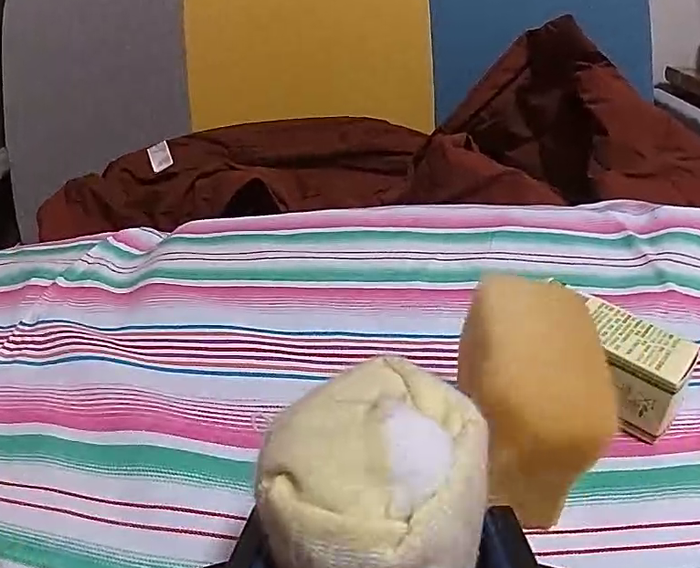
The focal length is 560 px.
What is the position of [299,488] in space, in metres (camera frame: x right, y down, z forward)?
(-0.009, 0.033, 0.087)

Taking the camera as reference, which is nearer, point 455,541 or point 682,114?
point 455,541

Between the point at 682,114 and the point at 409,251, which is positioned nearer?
the point at 409,251

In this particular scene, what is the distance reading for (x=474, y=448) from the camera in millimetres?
95

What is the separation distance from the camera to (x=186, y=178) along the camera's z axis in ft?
2.46

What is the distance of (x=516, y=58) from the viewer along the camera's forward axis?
630 millimetres

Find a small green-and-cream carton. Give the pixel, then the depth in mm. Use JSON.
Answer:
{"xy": [654, 377], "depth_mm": 168}

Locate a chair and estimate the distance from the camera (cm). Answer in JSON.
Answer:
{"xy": [302, 7], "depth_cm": 78.4}

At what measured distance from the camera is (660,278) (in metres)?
0.27

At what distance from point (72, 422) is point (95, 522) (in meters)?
0.06

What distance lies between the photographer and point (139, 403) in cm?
21.0

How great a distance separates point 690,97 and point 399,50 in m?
0.65

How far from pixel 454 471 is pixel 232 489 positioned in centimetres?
10.6

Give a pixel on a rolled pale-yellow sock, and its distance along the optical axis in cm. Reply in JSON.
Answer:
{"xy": [376, 519], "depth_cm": 7.7}

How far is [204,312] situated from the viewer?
267 millimetres

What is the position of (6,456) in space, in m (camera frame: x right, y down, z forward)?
(-0.140, 0.064, 0.189)

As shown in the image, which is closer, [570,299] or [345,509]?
[345,509]

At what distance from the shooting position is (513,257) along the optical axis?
0.29 metres

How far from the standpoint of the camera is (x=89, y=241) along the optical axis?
1.193ft

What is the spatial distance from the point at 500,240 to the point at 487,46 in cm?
59.7

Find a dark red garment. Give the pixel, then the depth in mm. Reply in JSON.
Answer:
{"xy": [394, 163], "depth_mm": 789}
